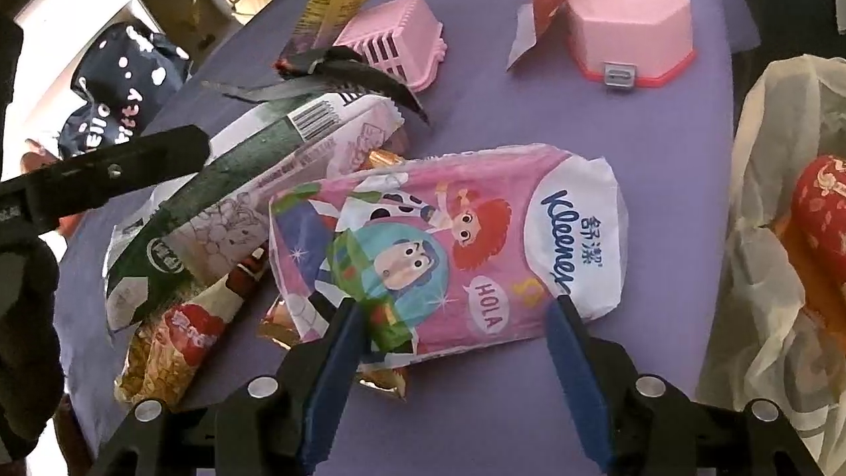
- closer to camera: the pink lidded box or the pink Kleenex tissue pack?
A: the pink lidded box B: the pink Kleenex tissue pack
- B: the pink Kleenex tissue pack
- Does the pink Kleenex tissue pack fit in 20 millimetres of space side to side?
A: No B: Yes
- A: No
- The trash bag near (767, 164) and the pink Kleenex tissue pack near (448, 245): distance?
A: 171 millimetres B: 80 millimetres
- A: 171 millimetres
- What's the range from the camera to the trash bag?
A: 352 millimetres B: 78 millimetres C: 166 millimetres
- C: 166 millimetres
